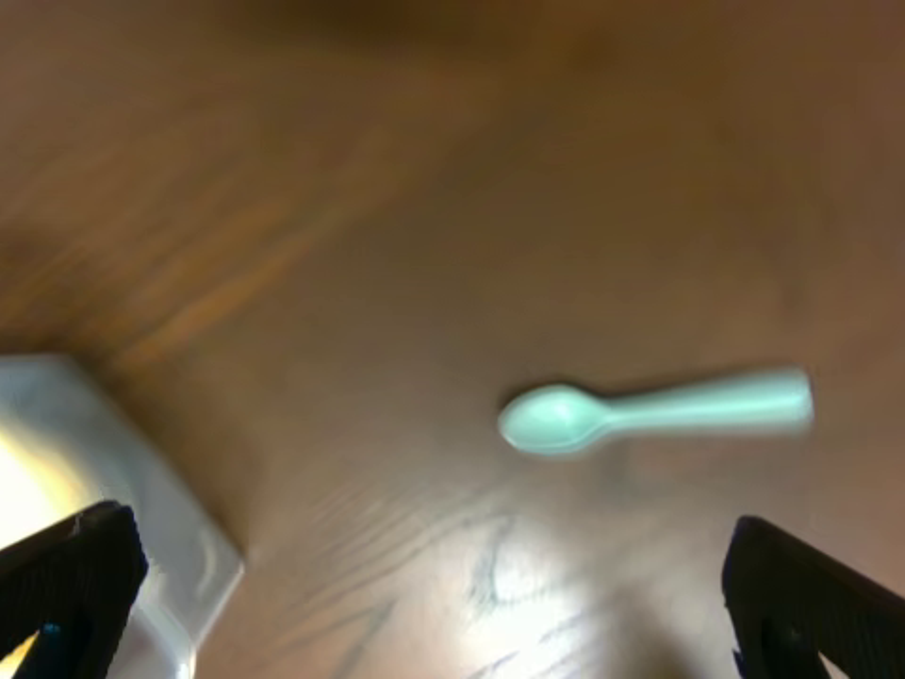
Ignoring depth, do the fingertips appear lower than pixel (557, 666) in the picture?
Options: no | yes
no
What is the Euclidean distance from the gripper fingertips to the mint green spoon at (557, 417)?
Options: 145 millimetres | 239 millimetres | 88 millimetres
239 millimetres
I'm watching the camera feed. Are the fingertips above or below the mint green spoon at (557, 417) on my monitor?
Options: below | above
below
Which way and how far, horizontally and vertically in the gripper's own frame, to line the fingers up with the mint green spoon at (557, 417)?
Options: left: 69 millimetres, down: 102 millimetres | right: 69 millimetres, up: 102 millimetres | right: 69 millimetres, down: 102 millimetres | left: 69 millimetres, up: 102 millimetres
right: 69 millimetres, down: 102 millimetres
